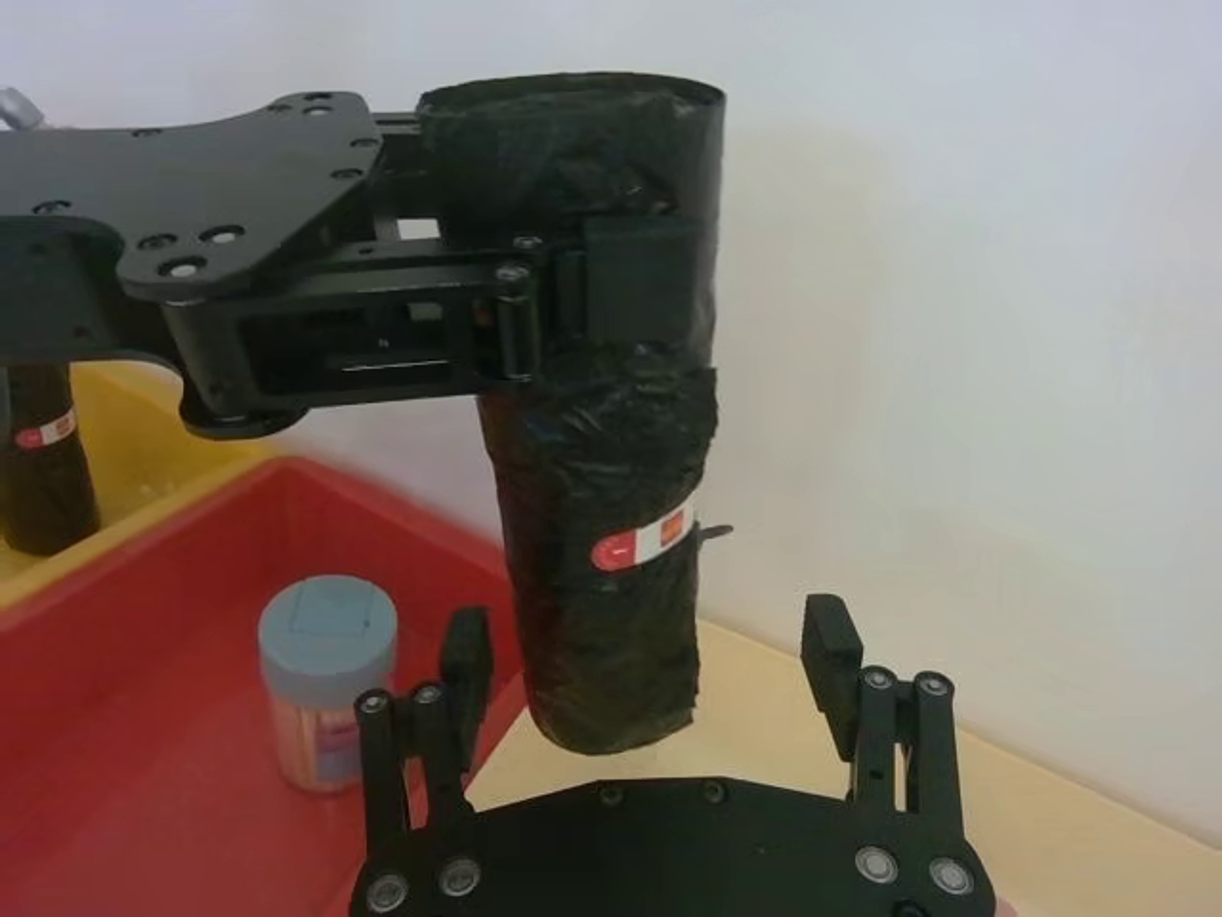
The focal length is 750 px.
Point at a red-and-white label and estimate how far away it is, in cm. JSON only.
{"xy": [631, 549], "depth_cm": 14.8}
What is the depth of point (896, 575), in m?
0.29
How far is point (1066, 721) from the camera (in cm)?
28.6
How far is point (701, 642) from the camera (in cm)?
33.1
